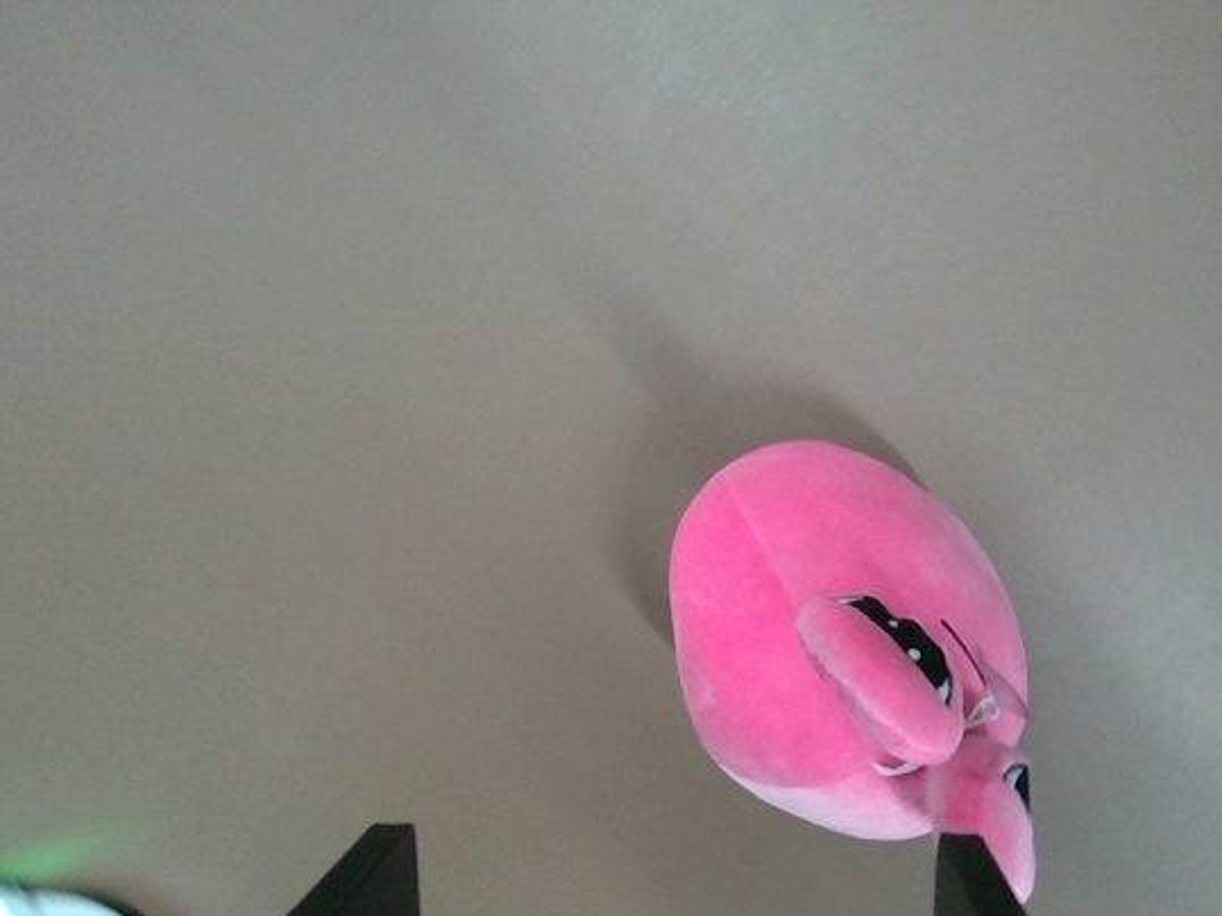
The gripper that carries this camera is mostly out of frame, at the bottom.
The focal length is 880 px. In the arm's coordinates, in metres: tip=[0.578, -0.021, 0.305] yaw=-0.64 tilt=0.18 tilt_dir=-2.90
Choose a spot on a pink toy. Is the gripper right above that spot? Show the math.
Pink toy: at (853, 663)
Going straight down, the gripper lands at: (754, 625)
Offset right in the picture: about 0.035 m
Offset up in the picture: about 0.008 m, after correcting for the viewing angle (in raw pixels, the point is below the landing spot)
Picture right, in the arm's axes = (cos(yaw), sin(yaw)) = (cos(-0.64), sin(-0.64)) = (0.802, -0.597)
Picture up, in the arm's axes = (-sin(yaw), cos(yaw)) = (0.597, 0.802)
Move = offset right * picture right + offset up * picture up = 0.035 * (0.802, -0.597) + 0.008 * (0.597, 0.802) = (0.033, -0.014) m
Goal = tip + move = (0.578, -0.021) + (0.033, -0.014) = (0.611, -0.035) m
Length of the move = sqrt(0.033^2 + (-0.014)^2) = 0.036 m
Lined up (within 0.02 m)? 0.036 >= 0.02, so no
